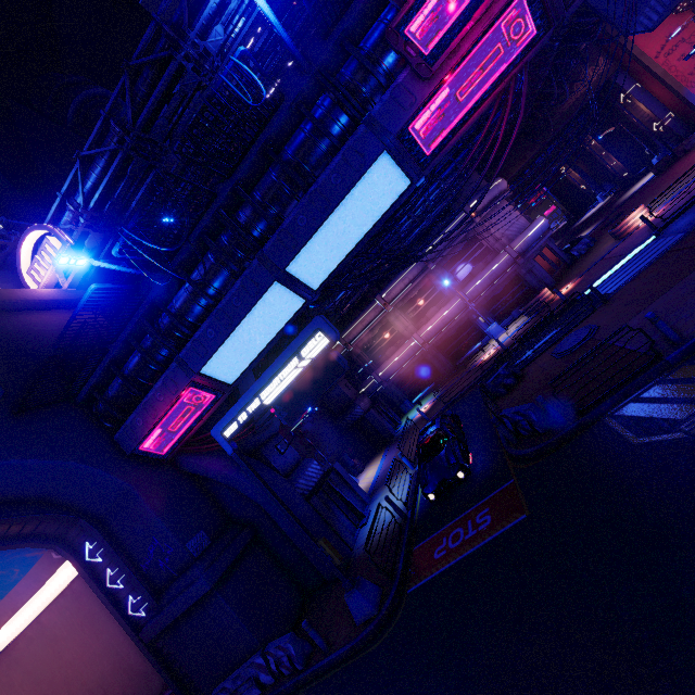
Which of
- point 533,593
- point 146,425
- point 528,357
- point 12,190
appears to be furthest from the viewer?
point 12,190

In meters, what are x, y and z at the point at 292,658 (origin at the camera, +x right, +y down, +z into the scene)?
(-1.69, 9.59, 10.71)

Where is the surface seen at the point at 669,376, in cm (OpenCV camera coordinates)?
(823, 74, 888)

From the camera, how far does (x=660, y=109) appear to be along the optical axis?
30.2 meters

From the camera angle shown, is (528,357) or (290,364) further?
(528,357)

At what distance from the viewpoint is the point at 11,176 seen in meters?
38.1

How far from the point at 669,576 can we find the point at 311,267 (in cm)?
1055

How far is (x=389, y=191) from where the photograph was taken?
10.6 meters

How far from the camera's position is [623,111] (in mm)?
32594

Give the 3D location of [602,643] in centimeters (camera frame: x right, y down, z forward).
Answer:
(384, 447, 525)

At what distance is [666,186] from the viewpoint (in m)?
25.1

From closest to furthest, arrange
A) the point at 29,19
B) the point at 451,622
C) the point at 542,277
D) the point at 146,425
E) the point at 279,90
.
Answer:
the point at 451,622
the point at 279,90
the point at 146,425
the point at 542,277
the point at 29,19

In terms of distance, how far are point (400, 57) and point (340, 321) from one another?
23850mm

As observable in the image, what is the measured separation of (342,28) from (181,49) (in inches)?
424

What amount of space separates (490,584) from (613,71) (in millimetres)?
42162

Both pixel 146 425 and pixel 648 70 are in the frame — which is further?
pixel 648 70

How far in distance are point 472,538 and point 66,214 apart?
80.1 feet

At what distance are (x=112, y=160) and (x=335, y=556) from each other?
21104mm

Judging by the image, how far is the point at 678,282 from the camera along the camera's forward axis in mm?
12070

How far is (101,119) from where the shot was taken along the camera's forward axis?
17.3m

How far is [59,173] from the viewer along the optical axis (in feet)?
120

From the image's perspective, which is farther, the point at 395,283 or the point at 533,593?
the point at 395,283

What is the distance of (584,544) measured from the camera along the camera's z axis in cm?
684
